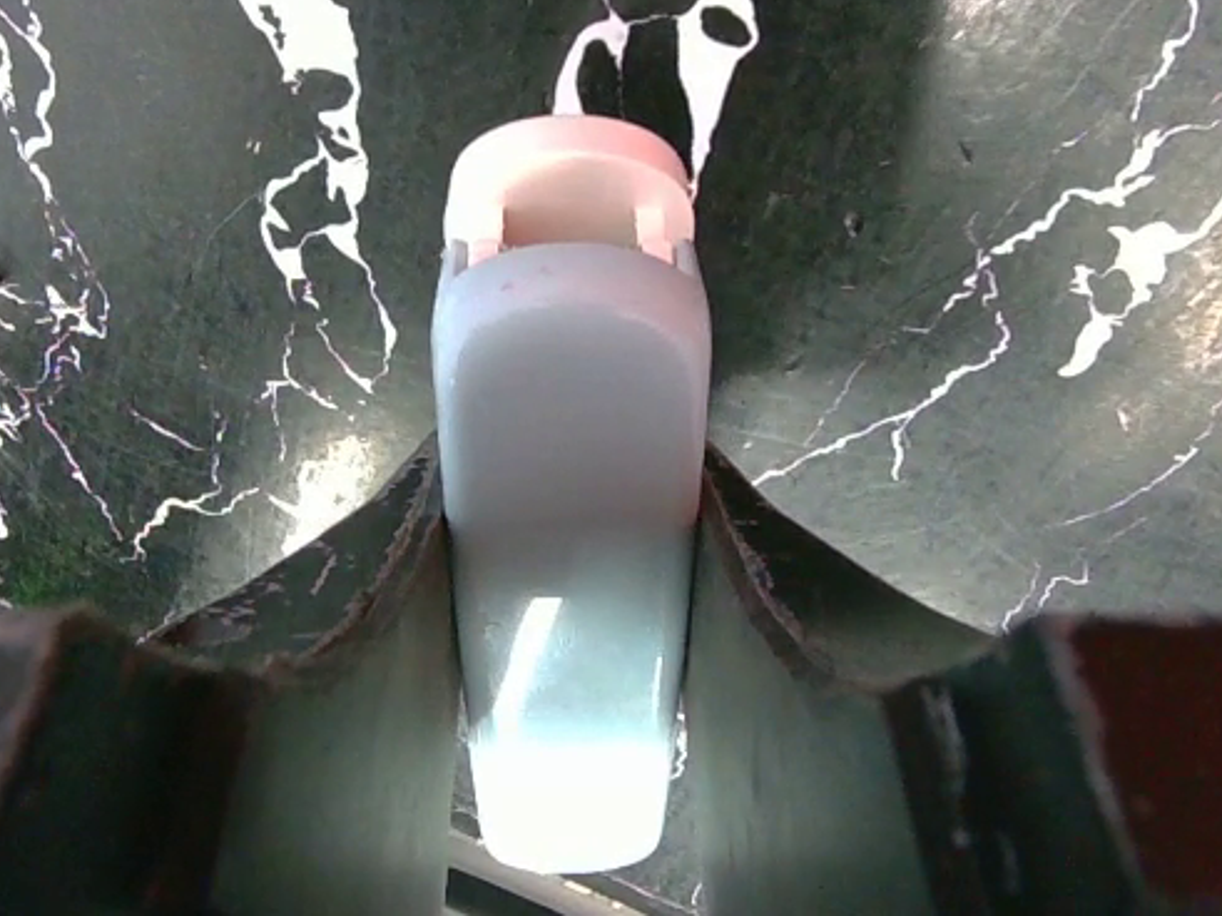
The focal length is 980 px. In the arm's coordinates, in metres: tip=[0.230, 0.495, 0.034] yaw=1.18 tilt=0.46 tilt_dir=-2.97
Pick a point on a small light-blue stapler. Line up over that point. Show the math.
Small light-blue stapler: at (568, 372)
Where the gripper would land: (575, 456)
Error right in the picture ≈ 0.009 m
Error up in the picture ≈ 0.037 m
Picture right, in the arm's axes = (cos(yaw), sin(yaw)) = (cos(1.18), sin(1.18)) = (0.381, 0.925)
Picture up, in the arm's axes = (-sin(yaw), cos(yaw)) = (-0.925, 0.381)
Move = error right × picture right + error up × picture up = 0.009 × (0.381, 0.925) + 0.037 × (-0.925, 0.381) = (-0.031, 0.022) m
New position = tip + move = (0.230, 0.495) + (-0.031, 0.022) = (0.199, 0.517) m
Distance to move = √((-0.031)² + 0.022²) = 0.038 m
Lined up before moving (within 0.02 m)? 0.038 ≥ 0.02, so no
